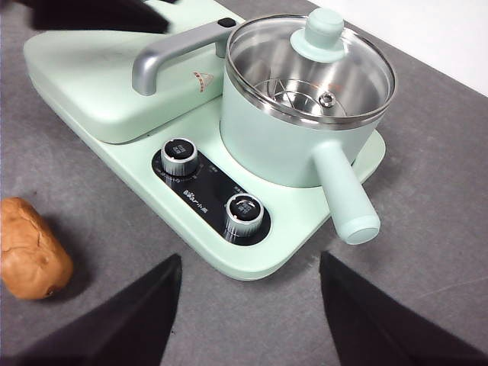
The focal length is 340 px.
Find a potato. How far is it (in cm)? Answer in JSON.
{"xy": [36, 263], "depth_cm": 26.7}
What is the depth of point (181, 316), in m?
0.30
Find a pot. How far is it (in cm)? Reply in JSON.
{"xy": [303, 122], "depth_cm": 27.4}
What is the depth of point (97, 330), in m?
0.07
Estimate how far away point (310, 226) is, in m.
0.32
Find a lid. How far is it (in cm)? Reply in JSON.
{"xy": [307, 70], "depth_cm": 29.1}
